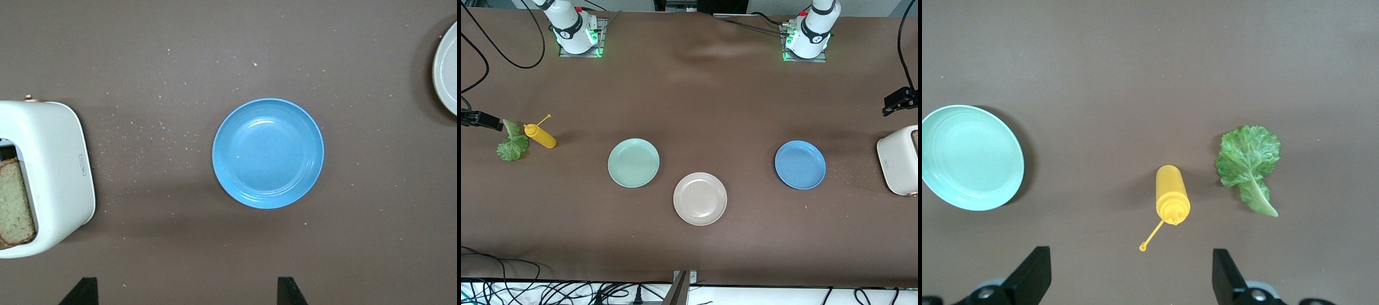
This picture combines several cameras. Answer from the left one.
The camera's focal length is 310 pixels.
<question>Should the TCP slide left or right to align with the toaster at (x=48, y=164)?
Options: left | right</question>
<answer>left</answer>
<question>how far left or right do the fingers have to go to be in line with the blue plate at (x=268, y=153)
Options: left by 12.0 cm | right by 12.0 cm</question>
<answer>right by 12.0 cm</answer>
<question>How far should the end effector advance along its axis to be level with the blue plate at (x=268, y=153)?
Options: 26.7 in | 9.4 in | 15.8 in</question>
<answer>15.8 in</answer>
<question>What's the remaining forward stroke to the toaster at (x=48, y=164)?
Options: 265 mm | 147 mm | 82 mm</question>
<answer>265 mm</answer>
